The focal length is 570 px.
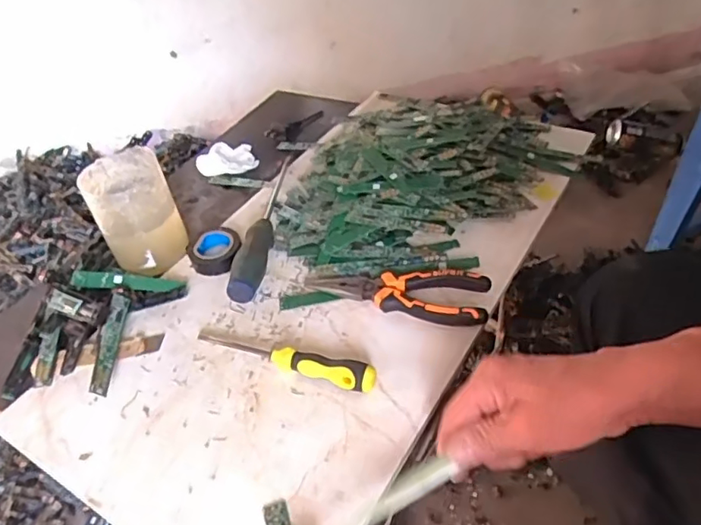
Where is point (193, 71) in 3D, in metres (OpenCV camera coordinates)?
(-0.346, -0.420, 1.254)

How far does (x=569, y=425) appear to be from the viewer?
1.107 feet

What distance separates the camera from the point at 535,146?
615mm

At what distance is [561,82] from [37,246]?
115.0 cm

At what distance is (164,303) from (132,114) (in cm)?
92.6

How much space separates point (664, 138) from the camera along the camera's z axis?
111.2 centimetres

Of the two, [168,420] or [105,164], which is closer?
[168,420]

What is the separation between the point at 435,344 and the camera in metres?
0.46

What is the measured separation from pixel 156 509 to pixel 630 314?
0.36 meters

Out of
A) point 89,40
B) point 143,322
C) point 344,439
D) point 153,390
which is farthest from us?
point 89,40

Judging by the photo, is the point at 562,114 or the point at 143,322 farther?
the point at 562,114

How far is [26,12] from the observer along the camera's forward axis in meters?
1.14

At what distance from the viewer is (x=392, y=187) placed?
55.8 centimetres

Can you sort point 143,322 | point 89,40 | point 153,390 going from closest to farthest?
1. point 153,390
2. point 143,322
3. point 89,40

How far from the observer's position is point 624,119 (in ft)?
3.69

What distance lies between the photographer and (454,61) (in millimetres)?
1317

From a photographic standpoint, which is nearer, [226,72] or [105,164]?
[105,164]

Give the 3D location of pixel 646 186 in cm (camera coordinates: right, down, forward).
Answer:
(58.7, -15.1, 113.1)

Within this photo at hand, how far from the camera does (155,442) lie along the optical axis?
1.370 ft

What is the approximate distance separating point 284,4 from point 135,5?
299 mm

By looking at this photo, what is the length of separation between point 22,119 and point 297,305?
108.9cm

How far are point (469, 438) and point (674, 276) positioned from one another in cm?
20.4

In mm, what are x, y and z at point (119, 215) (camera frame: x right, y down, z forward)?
(-204, -42, 505)
